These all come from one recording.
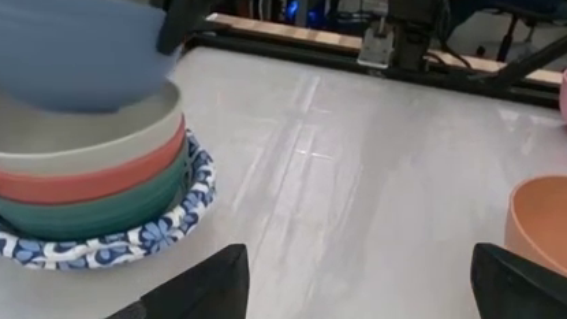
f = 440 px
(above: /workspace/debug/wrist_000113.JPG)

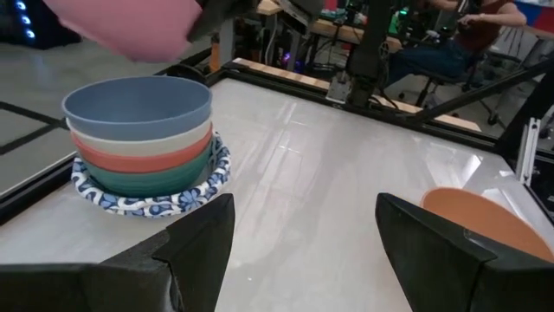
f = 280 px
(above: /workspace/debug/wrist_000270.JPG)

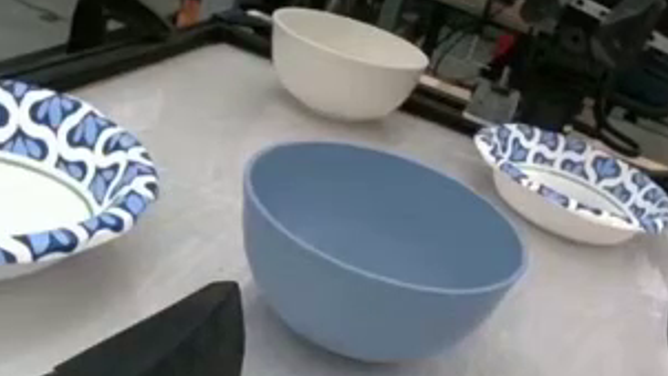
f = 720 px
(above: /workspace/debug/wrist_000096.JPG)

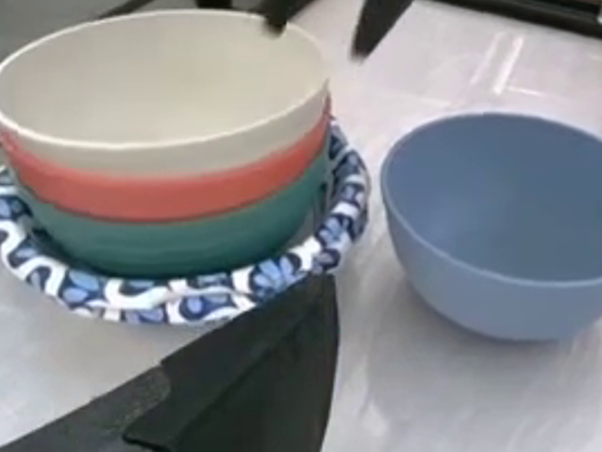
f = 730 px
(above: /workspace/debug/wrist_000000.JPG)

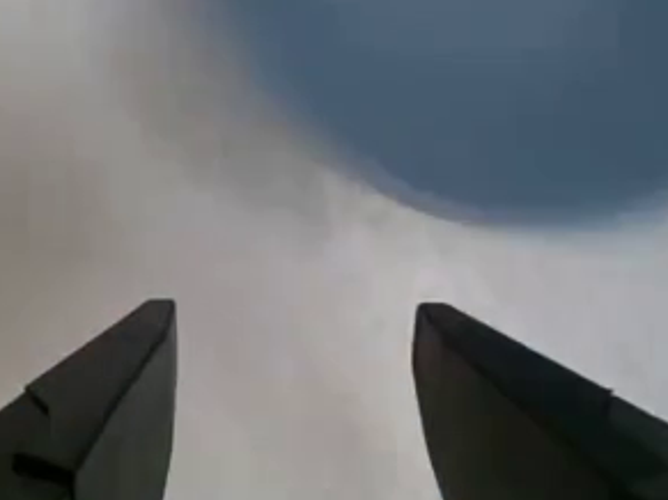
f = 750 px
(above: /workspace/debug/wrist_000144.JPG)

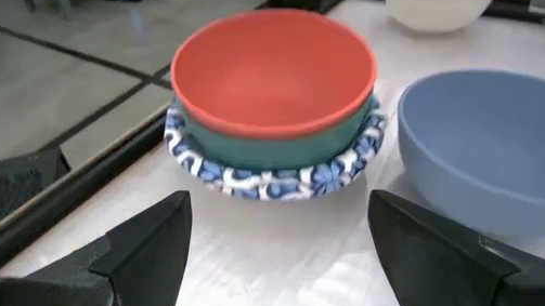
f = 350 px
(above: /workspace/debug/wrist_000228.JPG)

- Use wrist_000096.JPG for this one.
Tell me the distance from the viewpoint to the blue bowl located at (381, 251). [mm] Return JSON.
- {"value_mm": 436}
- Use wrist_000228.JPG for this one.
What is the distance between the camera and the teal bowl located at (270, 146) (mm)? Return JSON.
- {"value_mm": 240}
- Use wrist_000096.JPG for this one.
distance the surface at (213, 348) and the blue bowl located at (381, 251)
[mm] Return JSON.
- {"value_mm": 346}
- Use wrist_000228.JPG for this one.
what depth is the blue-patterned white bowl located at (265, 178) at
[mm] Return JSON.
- {"value_mm": 250}
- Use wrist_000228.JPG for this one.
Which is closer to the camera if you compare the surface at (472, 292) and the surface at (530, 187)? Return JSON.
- {"value": "surface at (472, 292)"}
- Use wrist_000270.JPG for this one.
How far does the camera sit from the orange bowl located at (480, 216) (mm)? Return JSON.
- {"value_mm": 397}
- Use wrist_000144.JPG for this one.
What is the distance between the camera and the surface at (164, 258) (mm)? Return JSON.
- {"value_mm": 197}
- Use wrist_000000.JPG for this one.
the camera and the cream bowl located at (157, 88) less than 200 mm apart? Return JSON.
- {"value": false}
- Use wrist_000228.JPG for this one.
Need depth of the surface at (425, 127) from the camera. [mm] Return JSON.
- {"value_mm": 308}
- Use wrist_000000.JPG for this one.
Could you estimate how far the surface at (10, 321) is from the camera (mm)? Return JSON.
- {"value_mm": 407}
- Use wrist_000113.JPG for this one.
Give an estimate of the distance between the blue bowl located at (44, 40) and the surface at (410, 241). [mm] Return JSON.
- {"value_mm": 335}
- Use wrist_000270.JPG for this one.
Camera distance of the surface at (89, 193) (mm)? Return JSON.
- {"value_mm": 304}
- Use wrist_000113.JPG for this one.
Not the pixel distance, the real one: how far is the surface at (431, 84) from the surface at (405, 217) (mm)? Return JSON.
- {"value_mm": 358}
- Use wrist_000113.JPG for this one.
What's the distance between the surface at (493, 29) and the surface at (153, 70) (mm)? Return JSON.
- {"value_mm": 3581}
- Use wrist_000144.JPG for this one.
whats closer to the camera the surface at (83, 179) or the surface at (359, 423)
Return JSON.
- {"value": "surface at (83, 179)"}
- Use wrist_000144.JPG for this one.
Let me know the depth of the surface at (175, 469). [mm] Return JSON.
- {"value_mm": 208}
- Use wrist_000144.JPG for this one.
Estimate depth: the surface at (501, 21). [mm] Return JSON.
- {"value_mm": 185}
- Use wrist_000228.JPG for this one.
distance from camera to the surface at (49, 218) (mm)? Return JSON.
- {"value_mm": 279}
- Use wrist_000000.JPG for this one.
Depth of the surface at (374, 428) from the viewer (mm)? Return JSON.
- {"value_mm": 348}
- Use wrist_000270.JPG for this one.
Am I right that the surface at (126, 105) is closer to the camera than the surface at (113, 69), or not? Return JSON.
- {"value": true}
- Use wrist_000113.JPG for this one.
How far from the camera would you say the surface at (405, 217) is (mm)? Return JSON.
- {"value_mm": 449}
